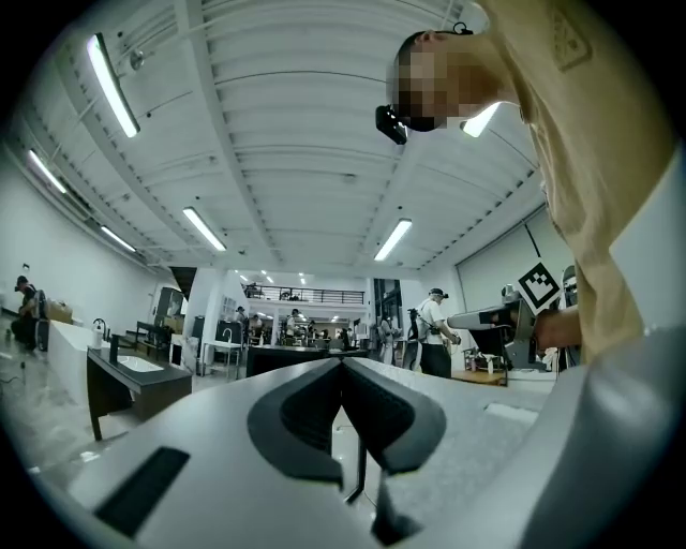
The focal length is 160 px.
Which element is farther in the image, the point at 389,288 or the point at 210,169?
the point at 389,288

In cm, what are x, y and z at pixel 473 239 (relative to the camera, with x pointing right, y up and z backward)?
(261.0, 70.3, -262.9)

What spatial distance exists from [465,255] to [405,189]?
2.073 meters

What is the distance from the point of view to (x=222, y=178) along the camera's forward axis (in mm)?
1715

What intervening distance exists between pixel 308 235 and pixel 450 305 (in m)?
3.478

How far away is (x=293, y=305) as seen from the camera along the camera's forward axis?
460.8 cm

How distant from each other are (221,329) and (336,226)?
12.347ft

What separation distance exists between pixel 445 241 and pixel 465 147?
7.065ft

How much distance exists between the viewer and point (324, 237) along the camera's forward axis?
313.8 cm

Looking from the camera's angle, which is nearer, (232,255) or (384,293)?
(232,255)

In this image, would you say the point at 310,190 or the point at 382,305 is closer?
the point at 310,190

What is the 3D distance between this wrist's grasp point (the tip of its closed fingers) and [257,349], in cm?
78.6

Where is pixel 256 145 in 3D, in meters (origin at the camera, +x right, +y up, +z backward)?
(-0.936, 1.446, -1.383)

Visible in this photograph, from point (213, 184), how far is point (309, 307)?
3.766m

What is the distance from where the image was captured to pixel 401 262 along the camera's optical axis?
10.907ft

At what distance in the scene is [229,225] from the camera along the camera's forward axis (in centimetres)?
267.9

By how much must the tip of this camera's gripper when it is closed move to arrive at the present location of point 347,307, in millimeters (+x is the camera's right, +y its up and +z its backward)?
(197, -922, -4718)

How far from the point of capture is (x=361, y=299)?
5013 millimetres

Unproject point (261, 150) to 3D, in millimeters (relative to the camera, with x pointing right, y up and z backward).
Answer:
(-908, 1416, -1451)

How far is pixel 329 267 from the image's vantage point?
4237 millimetres

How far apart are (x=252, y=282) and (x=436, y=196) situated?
492.2cm

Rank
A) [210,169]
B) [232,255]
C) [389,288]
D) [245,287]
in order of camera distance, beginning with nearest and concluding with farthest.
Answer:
[210,169], [232,255], [245,287], [389,288]

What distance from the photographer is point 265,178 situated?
71.70 inches

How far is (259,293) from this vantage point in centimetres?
440.3

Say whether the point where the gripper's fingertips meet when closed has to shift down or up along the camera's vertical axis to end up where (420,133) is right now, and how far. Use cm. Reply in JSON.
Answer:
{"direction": "up", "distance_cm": 140.3}

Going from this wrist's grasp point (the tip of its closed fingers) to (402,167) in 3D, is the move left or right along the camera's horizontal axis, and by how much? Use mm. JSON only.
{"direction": "right", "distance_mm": 687}

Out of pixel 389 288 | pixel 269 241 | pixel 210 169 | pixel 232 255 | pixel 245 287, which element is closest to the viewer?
pixel 210 169
